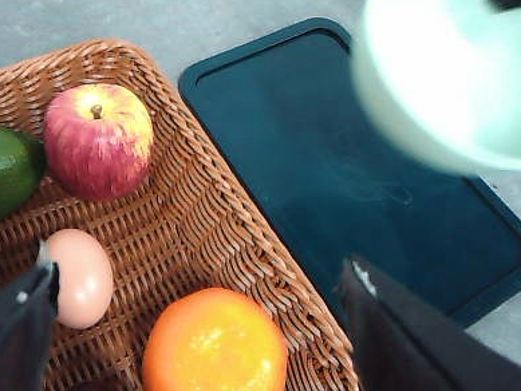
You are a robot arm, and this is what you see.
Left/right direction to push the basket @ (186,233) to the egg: left.
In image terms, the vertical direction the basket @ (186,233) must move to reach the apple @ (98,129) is up.
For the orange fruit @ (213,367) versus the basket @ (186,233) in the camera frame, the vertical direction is down.
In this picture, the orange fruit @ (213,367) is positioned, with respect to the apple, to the right.
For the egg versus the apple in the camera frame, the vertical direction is down.
